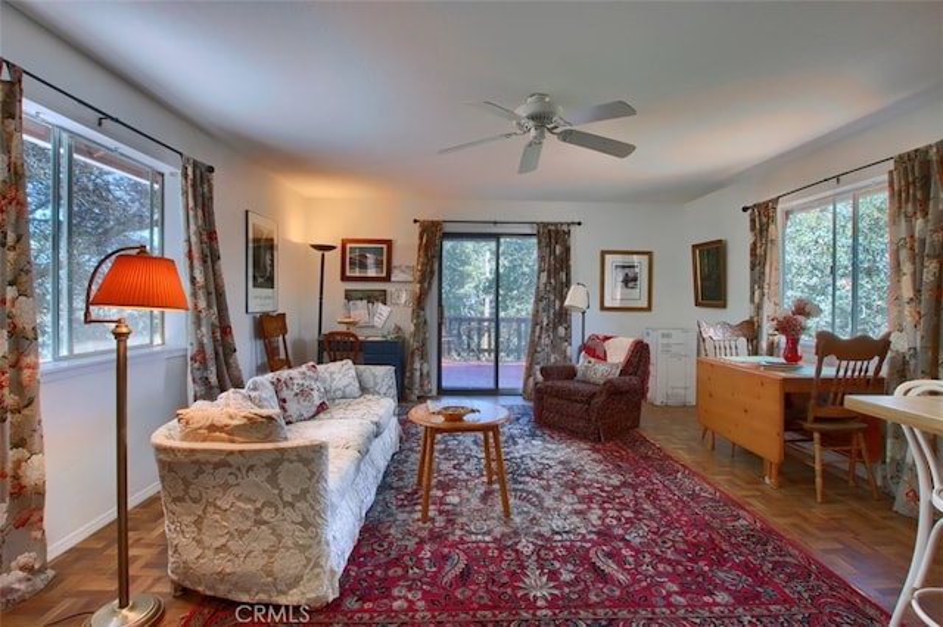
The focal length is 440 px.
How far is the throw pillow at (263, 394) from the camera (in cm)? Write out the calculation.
Opposite edges: (269, 373), (277, 410)
Physical span: about 22.8 cm
Apparent span = sqrt((277 - 269)^2 + (410 - 373)^2) = 38 px
Depth = focal length * physical span / apparent span = 440 * 22.8 / 38 = 264.0 cm
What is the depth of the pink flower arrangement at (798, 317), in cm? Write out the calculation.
Opposite edges: (777, 333), (814, 303)
Physical span: about 32.9 cm
Apparent span = sqrt((814 - 777)^2 + (333 - 303)^2) = 48 px
Depth = focal length * physical span / apparent span = 440 * 32.9 / 48 = 301.6 cm
